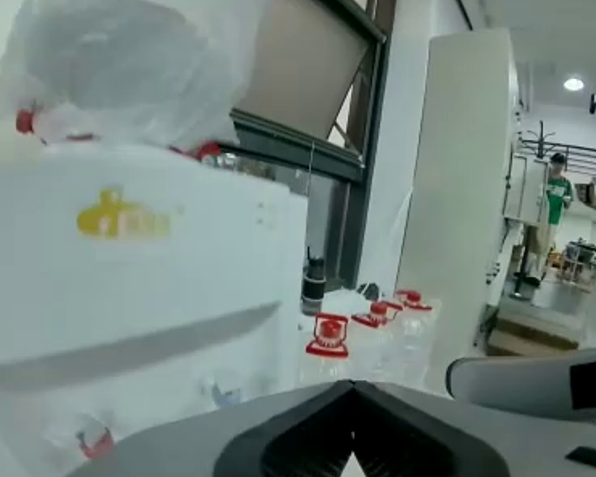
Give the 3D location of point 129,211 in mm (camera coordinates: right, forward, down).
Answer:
(-99, 135, -17)

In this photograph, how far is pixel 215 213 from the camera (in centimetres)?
17.2

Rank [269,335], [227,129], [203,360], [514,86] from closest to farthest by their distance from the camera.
1. [203,360]
2. [269,335]
3. [227,129]
4. [514,86]

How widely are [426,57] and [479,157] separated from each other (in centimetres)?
65.9

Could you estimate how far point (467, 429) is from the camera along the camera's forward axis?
0.163 feet

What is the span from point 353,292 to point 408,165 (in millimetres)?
750

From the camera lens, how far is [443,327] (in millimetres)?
968

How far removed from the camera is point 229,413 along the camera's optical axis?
77 mm

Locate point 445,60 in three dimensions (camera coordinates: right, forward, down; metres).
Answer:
(0.696, 0.957, -0.940)

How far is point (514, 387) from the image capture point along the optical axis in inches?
2.56

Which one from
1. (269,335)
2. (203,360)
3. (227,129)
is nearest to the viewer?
(203,360)

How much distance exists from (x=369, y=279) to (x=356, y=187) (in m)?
0.528

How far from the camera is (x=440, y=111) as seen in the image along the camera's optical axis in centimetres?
99.5

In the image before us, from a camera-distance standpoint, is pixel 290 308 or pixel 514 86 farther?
pixel 514 86

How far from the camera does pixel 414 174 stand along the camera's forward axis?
110.5 centimetres

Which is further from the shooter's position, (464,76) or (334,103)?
(334,103)

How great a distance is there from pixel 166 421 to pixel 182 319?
12.9 cm

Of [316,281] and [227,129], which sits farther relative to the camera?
[316,281]

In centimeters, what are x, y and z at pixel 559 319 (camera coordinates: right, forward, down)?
(202.9, 116.5, 61.3)

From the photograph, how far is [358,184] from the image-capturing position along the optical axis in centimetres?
133.3

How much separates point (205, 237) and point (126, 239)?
5.1 centimetres

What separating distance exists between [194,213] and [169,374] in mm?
148

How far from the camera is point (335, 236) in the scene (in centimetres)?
144.3
